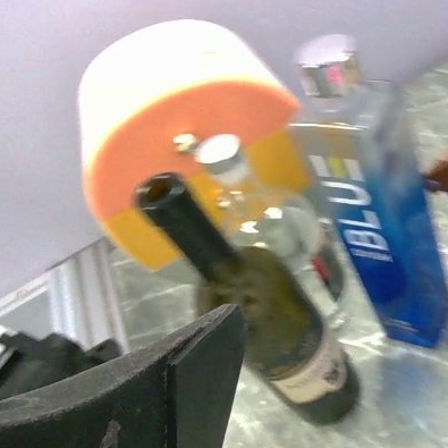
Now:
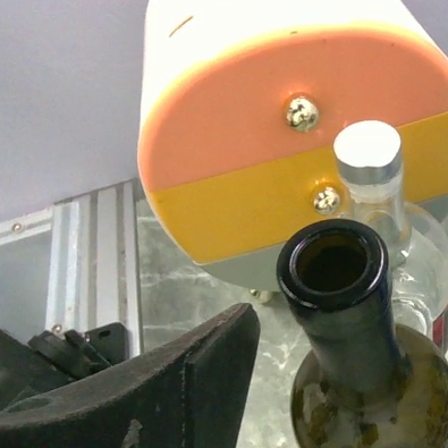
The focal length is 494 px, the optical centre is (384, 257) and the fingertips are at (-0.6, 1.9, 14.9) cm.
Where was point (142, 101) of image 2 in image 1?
[84, 162]
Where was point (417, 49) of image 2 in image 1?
[257, 86]
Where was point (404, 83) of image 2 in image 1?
[252, 110]
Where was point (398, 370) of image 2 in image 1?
[230, 254]
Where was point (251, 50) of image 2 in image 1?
[145, 111]
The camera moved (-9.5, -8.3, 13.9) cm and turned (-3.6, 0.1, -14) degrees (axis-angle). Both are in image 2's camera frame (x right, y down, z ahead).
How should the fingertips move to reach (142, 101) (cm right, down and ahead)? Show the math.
Match in image 1: (84, 162)
Lens distortion: small
Corrected for the turn = (84, 162) rotated by (3.6, -0.1, 14) degrees = (114, 58)
Shift in y = 58 − 101 = -43 px
Pixels from centre = 58 − 257 = -199 px
Depth = (focal length × move down − pixels from centre × move ahead) / shift = (494 × (-8.3) − (-199) × 13.9) / (-43) = (-4100.2 − (-2766.1)) / (-43) = -1334.1 / (-43) = 31.0 cm
Right of the camera ≈ -15.3 cm
Down from the camera ≈ -9.8 cm
Offset = (right, down, depth) − fingertips = (-15.3, -9.8, 31.0) − (-0.6, 1.9, 14.9) = (-14.7, -11.7, 16.1) cm
Between the fingers? no
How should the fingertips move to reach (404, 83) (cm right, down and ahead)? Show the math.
Match in image 1: (252, 110)
Lens distortion: small
Corrected for the turn = (252, 110) rotated by (3.6, -0.1, 14) degrees = (292, 47)
Shift in x = 292 − 404 = -112 px
Pixels from centre = 292 − 384 = -92 px
Depth = (focal length × move right − pixels from centre × move ahead) / shift = (494 × (-9.5) − (-92) × 13.9) / (-112) = (-4693 − (-1278.8)) / (-112) = -3414.2 / (-112) = 30.5 cm
Right of the camera = (x − centre x) × depth / focal length = (404 − 384) × 30.5 / 494 = 1.2 cm
Down from the camera = (y − centre y) × depth / focal length = (83 − 257) × 30.5 / 494 = -10.7 cm
Offset = (right, down, depth) − fingertips = (1.2, -10.7, 30.5) − (-0.6, 1.9, 14.9) = (1.8, -12.6, 15.6) cm
Between the fingers? no
